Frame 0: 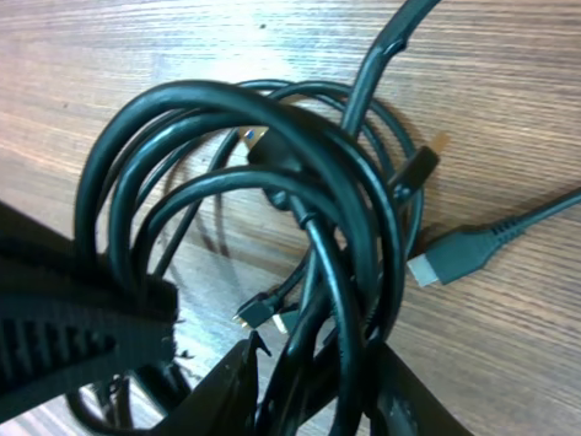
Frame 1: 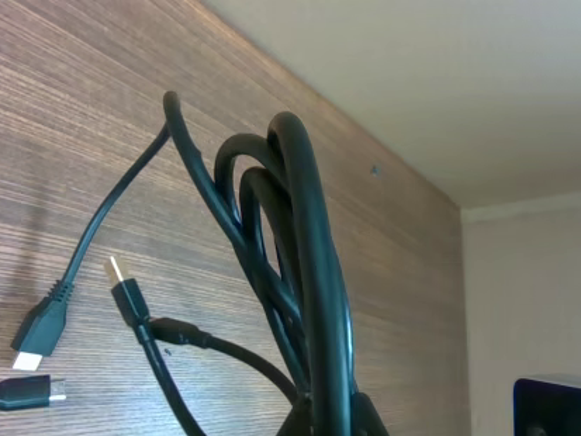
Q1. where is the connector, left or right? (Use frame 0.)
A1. right

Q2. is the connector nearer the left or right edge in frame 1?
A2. left

